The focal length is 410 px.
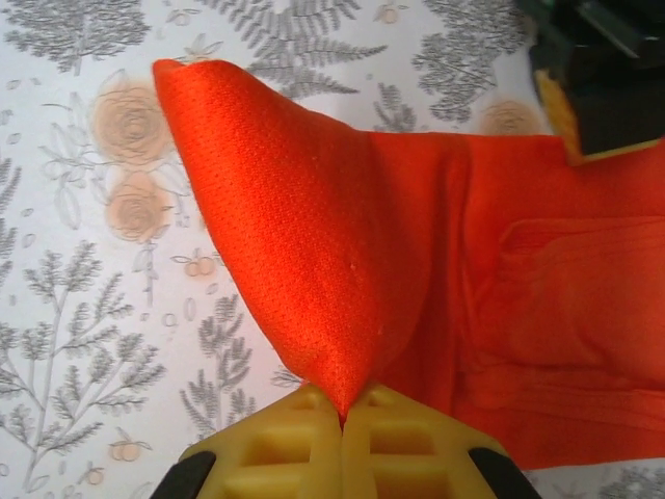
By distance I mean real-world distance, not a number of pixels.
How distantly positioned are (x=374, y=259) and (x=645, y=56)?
0.115 metres

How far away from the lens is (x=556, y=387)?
0.718 feet

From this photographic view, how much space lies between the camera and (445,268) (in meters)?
0.206

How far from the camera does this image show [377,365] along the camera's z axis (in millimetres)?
86

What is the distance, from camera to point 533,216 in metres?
0.215

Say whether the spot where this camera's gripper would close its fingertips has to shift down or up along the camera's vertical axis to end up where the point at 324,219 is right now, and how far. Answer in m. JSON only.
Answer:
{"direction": "up", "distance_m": 0.042}

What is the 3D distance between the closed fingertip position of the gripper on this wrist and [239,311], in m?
0.123

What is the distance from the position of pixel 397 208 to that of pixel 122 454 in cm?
18.3

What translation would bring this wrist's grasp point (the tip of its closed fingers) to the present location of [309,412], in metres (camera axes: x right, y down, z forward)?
(-0.006, -0.005, -0.016)

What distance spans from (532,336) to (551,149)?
10.0 centimetres

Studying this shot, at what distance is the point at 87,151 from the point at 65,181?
0.018 meters

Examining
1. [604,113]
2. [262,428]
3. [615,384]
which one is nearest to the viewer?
[262,428]

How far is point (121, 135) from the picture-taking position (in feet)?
0.635

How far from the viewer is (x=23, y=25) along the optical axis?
185 millimetres

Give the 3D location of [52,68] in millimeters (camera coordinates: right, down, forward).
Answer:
(-133, -85, 188)

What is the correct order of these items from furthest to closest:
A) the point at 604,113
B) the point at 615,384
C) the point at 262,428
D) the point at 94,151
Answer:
the point at 615,384, the point at 94,151, the point at 604,113, the point at 262,428

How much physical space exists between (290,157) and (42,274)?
0.171 m

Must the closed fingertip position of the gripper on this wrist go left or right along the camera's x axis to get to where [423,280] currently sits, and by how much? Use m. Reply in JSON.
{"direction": "right", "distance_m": 0.042}

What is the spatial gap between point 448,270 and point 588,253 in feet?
0.258

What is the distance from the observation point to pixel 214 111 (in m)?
0.081

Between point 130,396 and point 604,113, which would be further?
point 130,396

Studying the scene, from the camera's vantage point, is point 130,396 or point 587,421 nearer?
point 130,396

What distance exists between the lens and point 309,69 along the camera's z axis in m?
0.205

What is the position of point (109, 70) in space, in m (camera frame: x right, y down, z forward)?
(-0.108, -0.085, 0.191)

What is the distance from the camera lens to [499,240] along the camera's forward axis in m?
0.212

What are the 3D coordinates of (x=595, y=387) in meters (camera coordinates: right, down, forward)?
(0.145, 0.077, 0.223)
